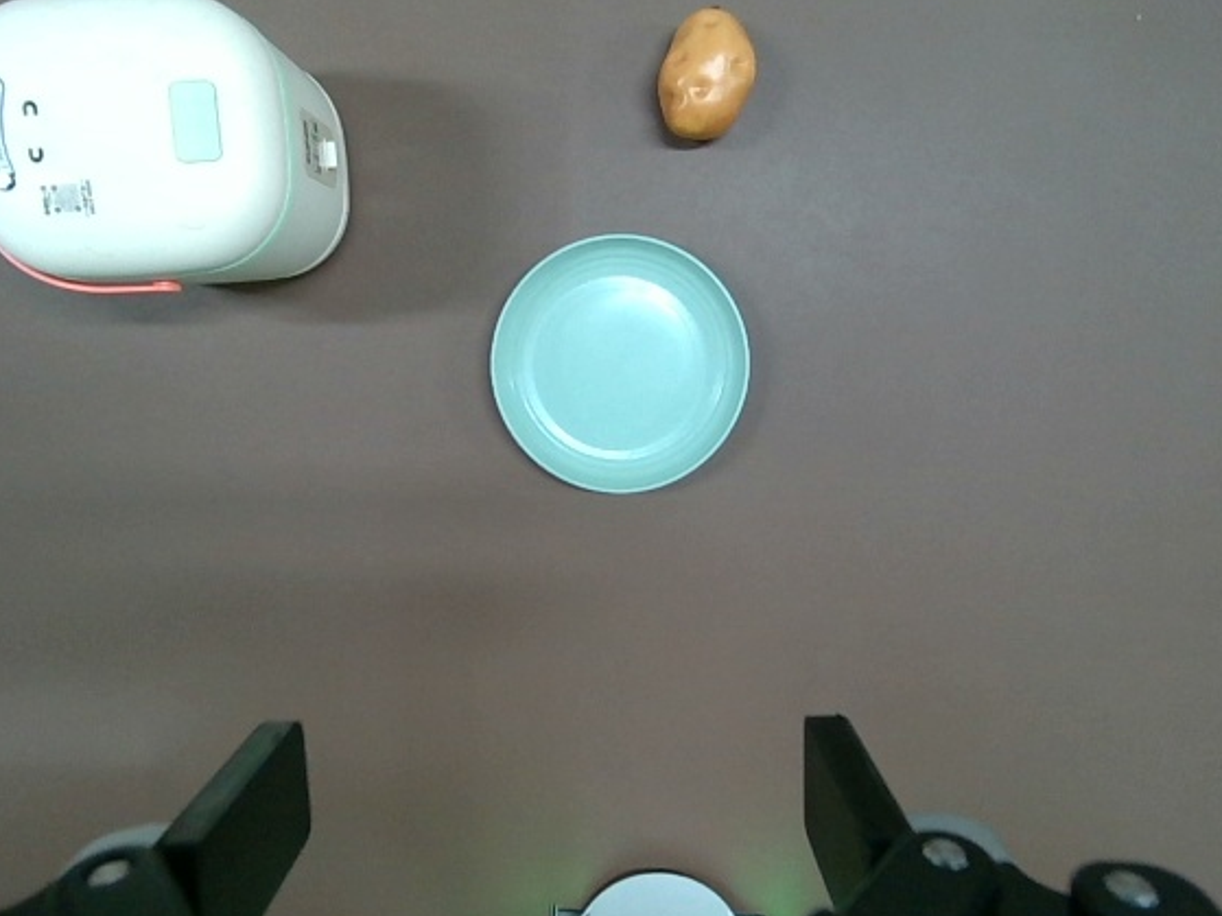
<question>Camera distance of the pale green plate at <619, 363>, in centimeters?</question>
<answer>Around 66.1 cm.</answer>
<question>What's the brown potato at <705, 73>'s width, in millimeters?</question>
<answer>Roughly 67 mm.</answer>
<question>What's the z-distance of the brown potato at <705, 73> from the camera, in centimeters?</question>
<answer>The depth is 58.9 cm.</answer>
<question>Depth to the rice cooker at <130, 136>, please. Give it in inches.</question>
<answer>Around 18.6 in.</answer>
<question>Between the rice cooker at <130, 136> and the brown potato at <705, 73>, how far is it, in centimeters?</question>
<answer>Just about 36.7 cm.</answer>
